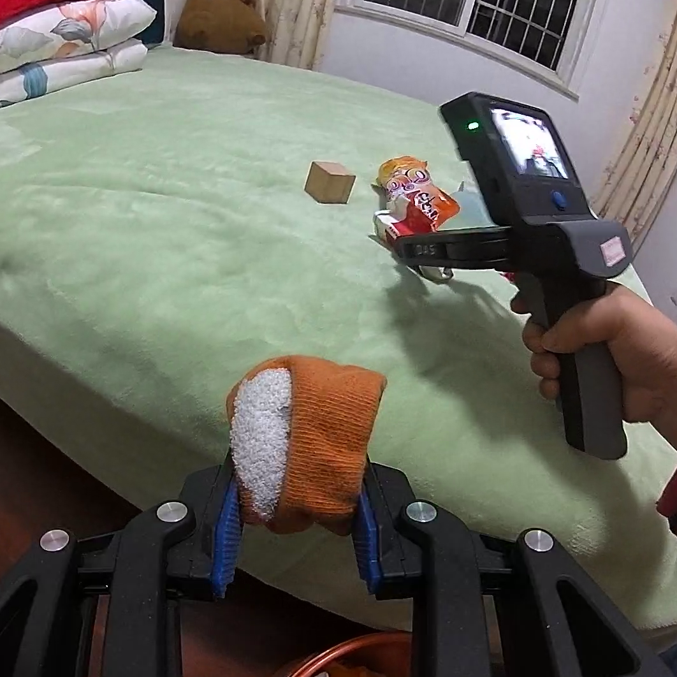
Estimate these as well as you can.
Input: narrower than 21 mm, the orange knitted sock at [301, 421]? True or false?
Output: false
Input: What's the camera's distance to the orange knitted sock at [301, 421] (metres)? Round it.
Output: about 0.09 m
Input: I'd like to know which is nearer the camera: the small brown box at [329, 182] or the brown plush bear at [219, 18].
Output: the small brown box
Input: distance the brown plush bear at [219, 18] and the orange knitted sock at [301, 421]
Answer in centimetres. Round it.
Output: about 247 cm
